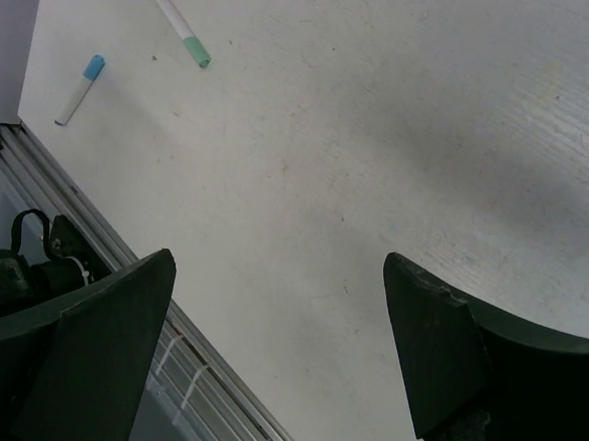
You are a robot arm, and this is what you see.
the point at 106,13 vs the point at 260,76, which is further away point at 106,13
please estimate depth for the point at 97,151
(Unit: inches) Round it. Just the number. 19
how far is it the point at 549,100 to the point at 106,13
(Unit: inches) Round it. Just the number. 18
